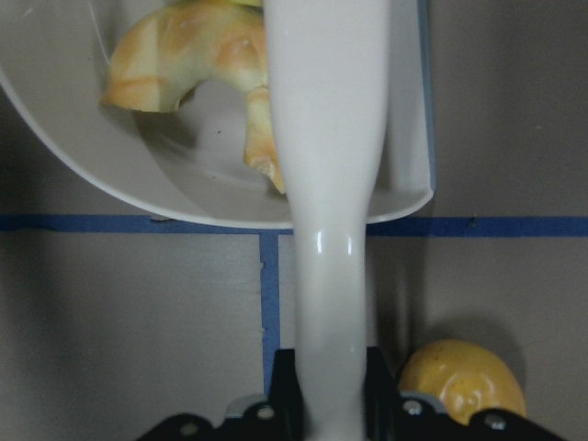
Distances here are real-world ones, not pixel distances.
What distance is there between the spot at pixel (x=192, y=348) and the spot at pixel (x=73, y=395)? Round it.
9 cm
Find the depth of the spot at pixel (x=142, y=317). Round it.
24 cm
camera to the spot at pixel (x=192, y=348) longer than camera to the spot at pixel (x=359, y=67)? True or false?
true
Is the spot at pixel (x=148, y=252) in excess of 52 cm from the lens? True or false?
false
